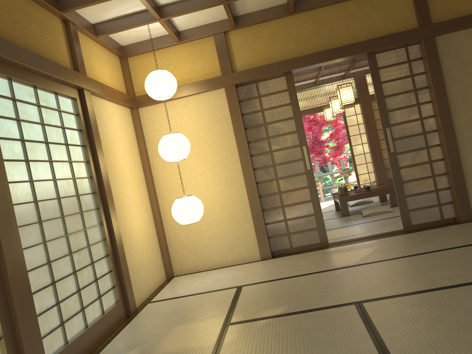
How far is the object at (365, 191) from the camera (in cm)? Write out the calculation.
Edge pixels: (354, 192), (379, 188)
Physical size ≈ 45.2 cm
Size in the image = √((379 − 354)² + (192 − 188)²) = 25 px
Focal length ≈ 410 px
Depth = focal length × physical size / size in the image = 410 × 45.2 / 25 = 741.3 cm
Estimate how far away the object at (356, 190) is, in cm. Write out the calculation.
Edge pixels: (349, 190), (366, 190)
Physical size ≈ 32.1 cm
Size in the image = 366 − 349 = 17 px
Depth = focal length × physical size / size in the image = 410 × 32.1 / 17 = 774.2 cm
